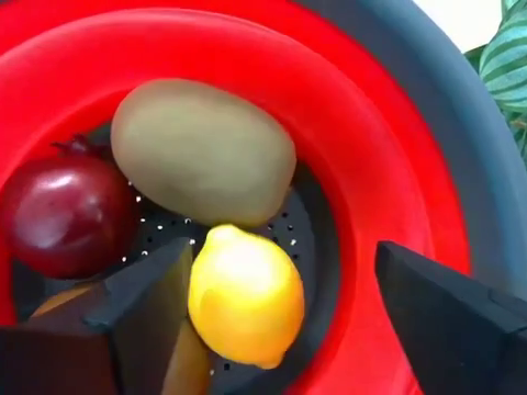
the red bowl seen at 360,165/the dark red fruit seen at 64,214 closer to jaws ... The red bowl
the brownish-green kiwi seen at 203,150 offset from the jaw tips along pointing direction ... 20 millimetres
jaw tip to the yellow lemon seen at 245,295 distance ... 18 millimetres
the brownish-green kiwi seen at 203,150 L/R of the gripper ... Left
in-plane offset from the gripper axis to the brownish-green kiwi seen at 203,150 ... Left by 26 millimetres; up by 31 millimetres
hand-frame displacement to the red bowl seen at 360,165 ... Right by 29 millimetres; up by 23 millimetres; forward by 30 millimetres
